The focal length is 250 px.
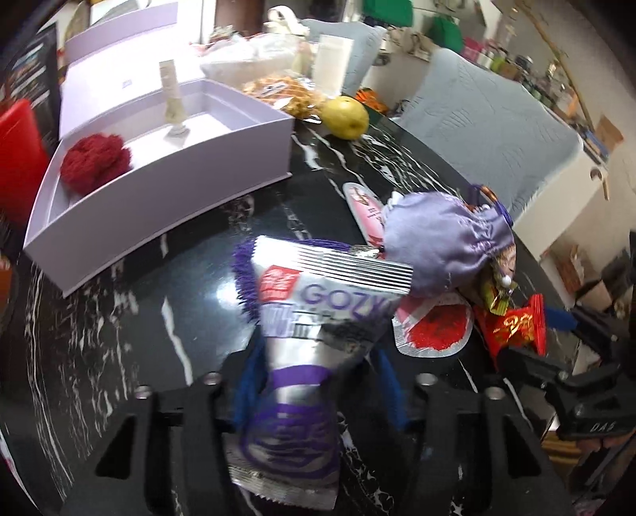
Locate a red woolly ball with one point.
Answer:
(95, 161)

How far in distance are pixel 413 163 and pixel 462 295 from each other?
0.613 feet

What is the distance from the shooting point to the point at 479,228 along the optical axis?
106 mm

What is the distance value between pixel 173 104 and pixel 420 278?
30.2cm

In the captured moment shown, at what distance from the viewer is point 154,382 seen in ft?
0.33

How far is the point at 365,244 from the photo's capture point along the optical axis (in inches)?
6.92

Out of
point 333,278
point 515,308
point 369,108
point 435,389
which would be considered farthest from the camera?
point 369,108

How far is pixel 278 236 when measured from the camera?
168mm

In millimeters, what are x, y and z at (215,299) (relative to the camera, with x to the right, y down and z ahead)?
(-60, 18, 135)

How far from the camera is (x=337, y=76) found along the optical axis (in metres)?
0.30

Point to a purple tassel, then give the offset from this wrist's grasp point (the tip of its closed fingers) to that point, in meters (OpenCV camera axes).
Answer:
(245,274), offset (-0.043, -0.031, 0.015)

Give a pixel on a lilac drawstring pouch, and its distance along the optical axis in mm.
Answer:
[445,242], 109 mm

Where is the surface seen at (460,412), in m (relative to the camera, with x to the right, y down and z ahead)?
(0.048, 0.048, 0.061)

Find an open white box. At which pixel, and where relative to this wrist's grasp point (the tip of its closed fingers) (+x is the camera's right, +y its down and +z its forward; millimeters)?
[167,199], offset (-101, -82, 9)

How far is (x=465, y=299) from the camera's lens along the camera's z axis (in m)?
0.15

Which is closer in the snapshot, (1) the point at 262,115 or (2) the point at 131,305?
(2) the point at 131,305

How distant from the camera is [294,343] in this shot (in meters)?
0.09

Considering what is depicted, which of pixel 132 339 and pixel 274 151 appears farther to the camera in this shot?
pixel 274 151

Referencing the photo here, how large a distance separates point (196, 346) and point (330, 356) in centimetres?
7.7

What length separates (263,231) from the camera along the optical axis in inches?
6.63

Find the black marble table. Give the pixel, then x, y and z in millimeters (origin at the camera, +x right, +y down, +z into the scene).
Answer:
[119, 318], at (-124, 31, 114)

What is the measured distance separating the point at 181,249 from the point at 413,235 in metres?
0.15
